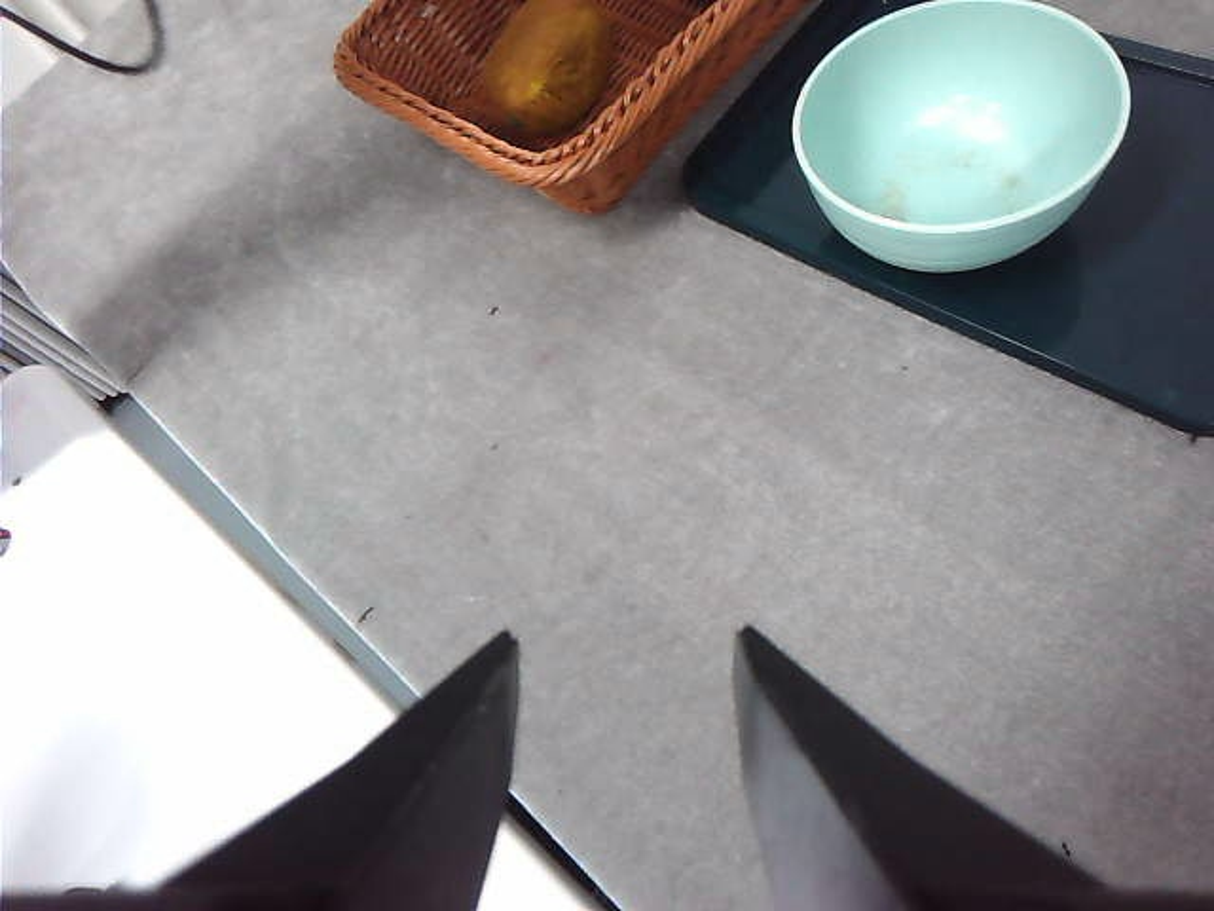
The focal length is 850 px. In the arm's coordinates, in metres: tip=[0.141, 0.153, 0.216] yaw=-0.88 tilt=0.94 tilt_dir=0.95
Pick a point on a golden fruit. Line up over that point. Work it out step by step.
Golden fruit: pixel (545, 63)
Spot straight below the gripper: (809, 826)
Offset right in the image ~ -0.086 m
Offset up in the image ~ 0.338 m
Image right, in the arm's axes = (cos(yaw), sin(yaw)) = (cos(-0.88), sin(-0.88)) = (0.637, -0.771)
Image up, in the arm's axes = (-sin(yaw), cos(yaw)) = (0.771, 0.637)
Move = offset right * image right + offset up * image up = -0.086 * (0.637, -0.771) + 0.338 * (0.771, 0.637) = (0.206, 0.282) m
New position = tip + move = (0.141, 0.153) + (0.206, 0.282) = (0.347, 0.435) m
Distance to move = sqrt(0.206**2 + 0.282**2) = 0.349 m
Lined up already (within 0.02 m)? 0.349 >= 0.02, so no
